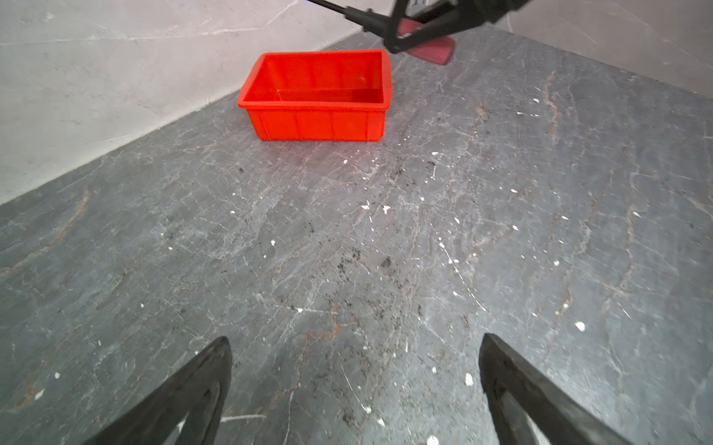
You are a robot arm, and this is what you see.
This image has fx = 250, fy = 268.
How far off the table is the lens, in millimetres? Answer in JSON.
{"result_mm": 244}
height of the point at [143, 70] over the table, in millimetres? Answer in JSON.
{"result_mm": 69}
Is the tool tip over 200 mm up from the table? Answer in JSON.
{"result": false}
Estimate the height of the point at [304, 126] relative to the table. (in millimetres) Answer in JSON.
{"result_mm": 35}
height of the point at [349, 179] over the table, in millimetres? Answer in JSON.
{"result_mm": 0}
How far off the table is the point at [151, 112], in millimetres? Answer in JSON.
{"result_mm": 17}
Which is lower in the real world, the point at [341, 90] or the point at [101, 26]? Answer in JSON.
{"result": "point at [341, 90]"}
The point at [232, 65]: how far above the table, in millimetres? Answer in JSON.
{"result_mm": 30}
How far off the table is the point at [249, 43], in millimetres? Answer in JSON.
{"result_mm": 49}
